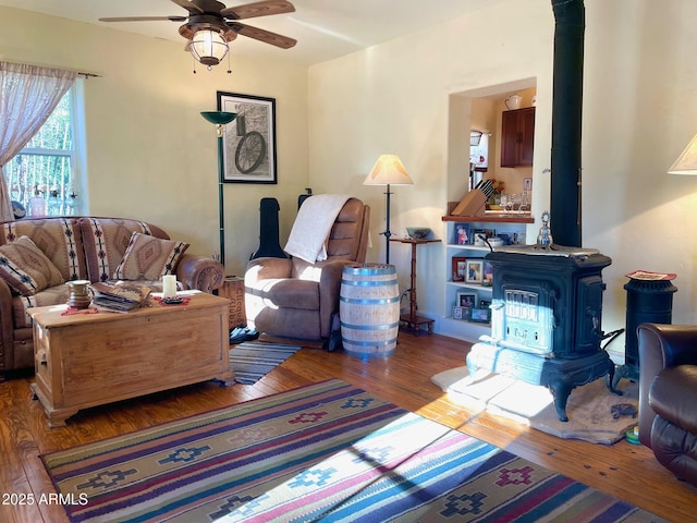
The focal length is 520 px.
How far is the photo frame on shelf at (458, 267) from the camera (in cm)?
407.4
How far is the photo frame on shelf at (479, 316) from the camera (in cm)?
393.6
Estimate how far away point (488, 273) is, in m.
3.881
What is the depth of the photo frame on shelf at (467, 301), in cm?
405.9
